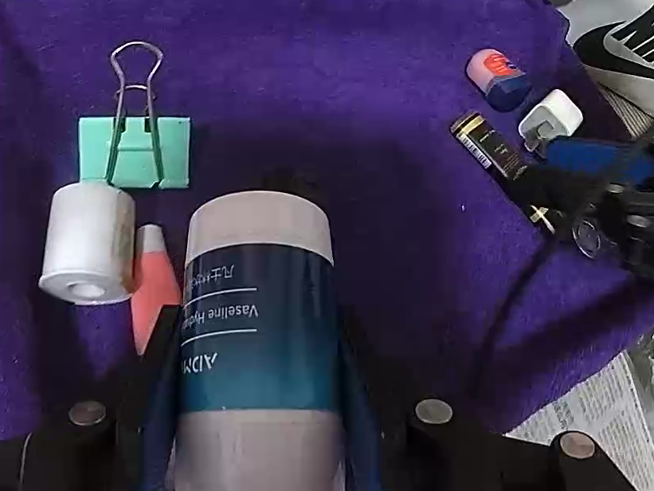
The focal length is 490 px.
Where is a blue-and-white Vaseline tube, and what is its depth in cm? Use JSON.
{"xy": [259, 466], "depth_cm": 8.2}
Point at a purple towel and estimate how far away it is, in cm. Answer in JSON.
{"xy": [334, 81], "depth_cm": 23.3}
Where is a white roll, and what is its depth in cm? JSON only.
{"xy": [87, 269], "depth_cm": 13.3}
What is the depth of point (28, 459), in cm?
6.3
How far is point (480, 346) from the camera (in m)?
0.176
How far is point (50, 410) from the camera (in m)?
0.115
